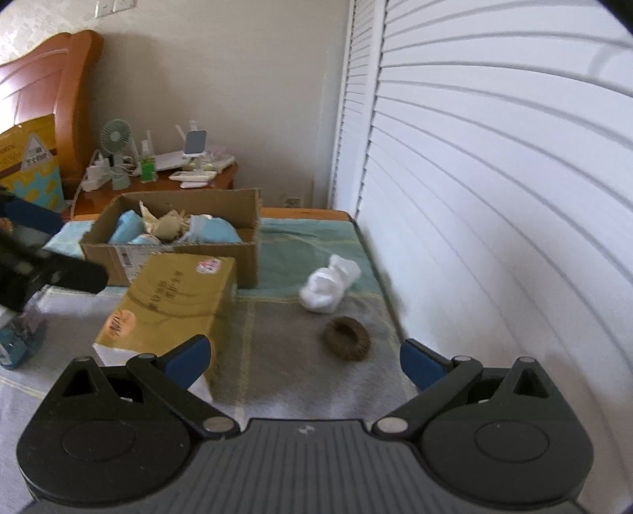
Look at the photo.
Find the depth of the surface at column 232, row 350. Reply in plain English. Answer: Along the camera's viewing axis, the surface at column 232, row 350 is 26.8 cm out.
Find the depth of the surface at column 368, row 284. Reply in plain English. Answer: Along the camera's viewing axis, the surface at column 368, row 284 is 35.9 cm out.
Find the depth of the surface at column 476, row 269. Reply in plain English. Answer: Along the camera's viewing axis, the surface at column 476, row 269 is 18.7 cm out.
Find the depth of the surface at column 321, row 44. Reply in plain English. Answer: Along the camera's viewing axis, the surface at column 321, row 44 is 74.1 cm out.
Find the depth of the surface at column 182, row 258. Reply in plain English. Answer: Along the camera's viewing axis, the surface at column 182, row 258 is 27.8 cm out.
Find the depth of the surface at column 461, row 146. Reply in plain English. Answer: Along the camera's viewing axis, the surface at column 461, row 146 is 19.7 cm out.
